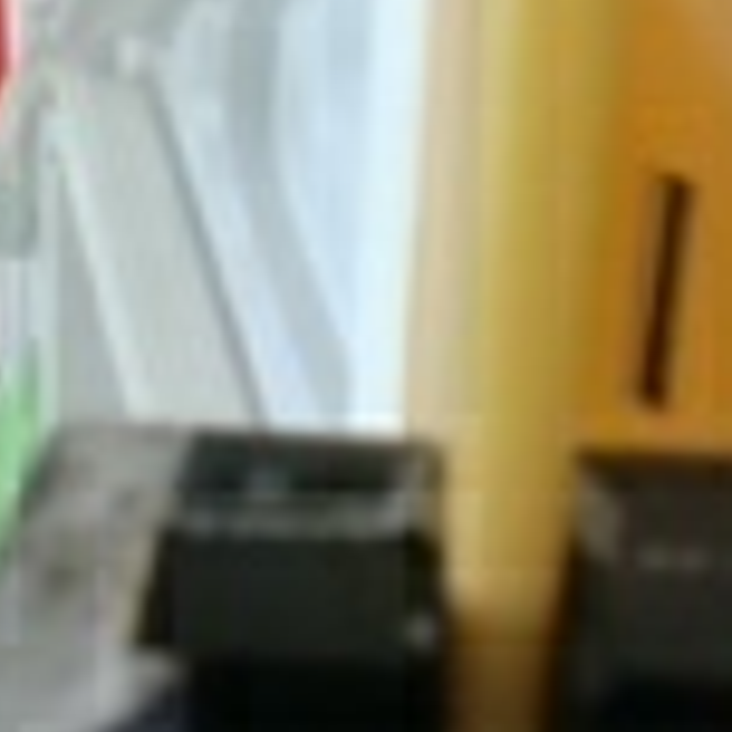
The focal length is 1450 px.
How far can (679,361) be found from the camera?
92 mm

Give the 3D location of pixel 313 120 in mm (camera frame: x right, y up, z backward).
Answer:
(-5, 24, -142)

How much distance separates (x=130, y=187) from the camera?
15.4 centimetres

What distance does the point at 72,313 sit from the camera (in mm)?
180

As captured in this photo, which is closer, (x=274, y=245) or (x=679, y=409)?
(x=679, y=409)

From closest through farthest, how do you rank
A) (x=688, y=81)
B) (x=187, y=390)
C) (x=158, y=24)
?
1. (x=688, y=81)
2. (x=187, y=390)
3. (x=158, y=24)

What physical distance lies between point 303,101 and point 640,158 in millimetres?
59

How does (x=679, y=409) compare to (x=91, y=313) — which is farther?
(x=91, y=313)

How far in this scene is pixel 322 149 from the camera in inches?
5.52

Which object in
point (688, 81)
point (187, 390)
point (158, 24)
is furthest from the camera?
point (158, 24)

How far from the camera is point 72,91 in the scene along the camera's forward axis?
16.5cm

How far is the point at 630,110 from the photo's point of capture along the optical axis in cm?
9.1

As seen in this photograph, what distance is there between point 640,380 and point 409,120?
0.96 inches

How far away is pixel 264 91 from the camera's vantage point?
151 mm

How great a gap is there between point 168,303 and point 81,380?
45 mm

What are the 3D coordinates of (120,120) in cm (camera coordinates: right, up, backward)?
(-2.7, 2.7, -16.0)

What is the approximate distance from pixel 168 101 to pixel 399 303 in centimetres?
6.4

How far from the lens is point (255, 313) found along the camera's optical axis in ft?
0.467

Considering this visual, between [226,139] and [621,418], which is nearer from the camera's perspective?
[621,418]

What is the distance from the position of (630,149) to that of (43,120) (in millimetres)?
111

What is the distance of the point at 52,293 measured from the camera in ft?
0.591

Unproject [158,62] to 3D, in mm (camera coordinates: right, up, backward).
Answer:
(-23, 34, -163)

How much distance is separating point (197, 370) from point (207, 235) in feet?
0.062
